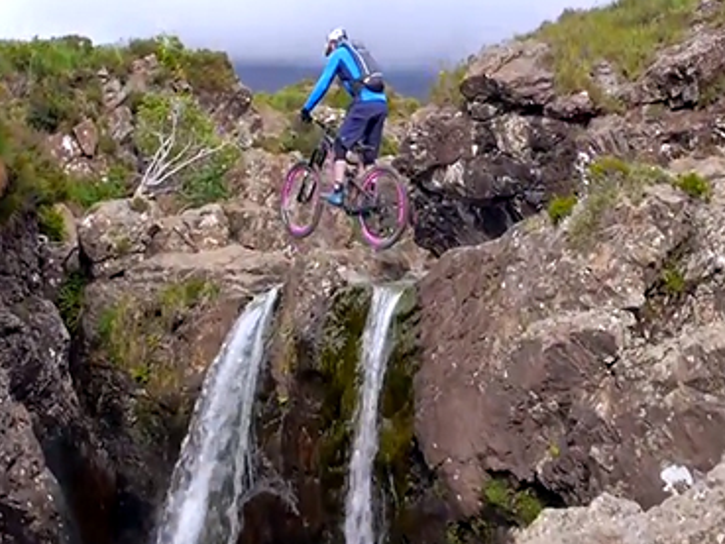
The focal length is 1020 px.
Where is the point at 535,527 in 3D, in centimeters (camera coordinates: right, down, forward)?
(119, 175, 689)

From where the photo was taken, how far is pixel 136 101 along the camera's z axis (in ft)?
107

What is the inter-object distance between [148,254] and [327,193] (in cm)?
475

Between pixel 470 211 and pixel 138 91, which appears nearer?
pixel 470 211

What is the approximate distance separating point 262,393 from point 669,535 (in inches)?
377

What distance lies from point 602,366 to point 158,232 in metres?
10.3

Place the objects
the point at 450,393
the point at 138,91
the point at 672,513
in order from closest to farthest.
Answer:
the point at 672,513, the point at 450,393, the point at 138,91

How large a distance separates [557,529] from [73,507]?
964cm

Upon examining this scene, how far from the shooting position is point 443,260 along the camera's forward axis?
14148 millimetres

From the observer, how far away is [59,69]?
32.7 meters

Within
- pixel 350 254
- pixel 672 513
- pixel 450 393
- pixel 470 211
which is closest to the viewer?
pixel 672 513

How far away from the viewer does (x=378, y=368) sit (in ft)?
45.1

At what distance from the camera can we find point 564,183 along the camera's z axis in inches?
719

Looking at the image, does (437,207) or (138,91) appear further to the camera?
(138,91)

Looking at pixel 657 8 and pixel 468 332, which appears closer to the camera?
pixel 468 332

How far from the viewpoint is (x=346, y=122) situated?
14.8m

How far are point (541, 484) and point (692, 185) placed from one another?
165 inches

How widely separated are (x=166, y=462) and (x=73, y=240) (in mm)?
5711

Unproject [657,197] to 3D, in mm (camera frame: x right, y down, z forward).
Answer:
(3603, -914, 12341)

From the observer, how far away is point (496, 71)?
788 inches

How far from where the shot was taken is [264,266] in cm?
1783

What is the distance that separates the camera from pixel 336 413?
13953 mm

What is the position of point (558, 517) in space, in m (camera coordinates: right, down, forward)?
(1.35, 1.69, 6.93)
